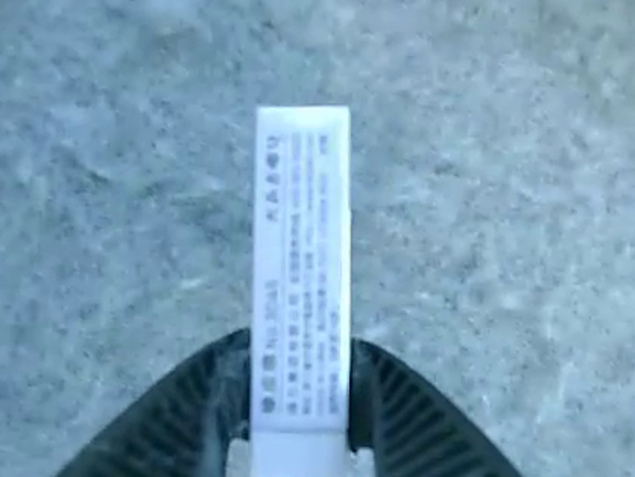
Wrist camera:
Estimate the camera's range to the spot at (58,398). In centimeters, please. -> 17.3 cm
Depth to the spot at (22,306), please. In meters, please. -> 0.174 m
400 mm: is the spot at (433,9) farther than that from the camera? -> no
